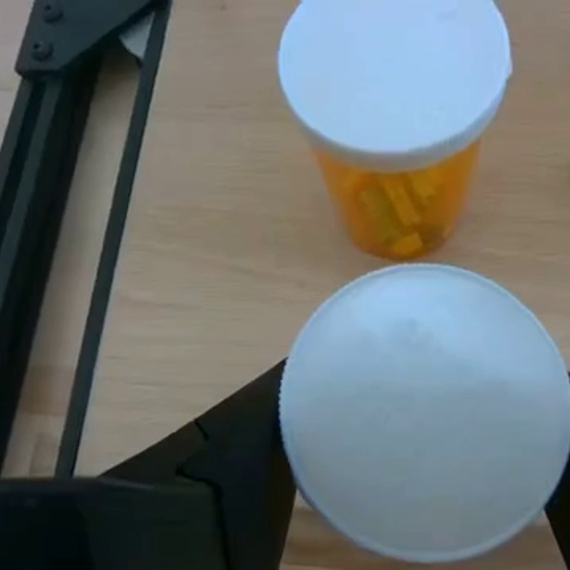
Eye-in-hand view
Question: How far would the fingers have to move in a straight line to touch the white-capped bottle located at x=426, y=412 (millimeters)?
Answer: 36 mm

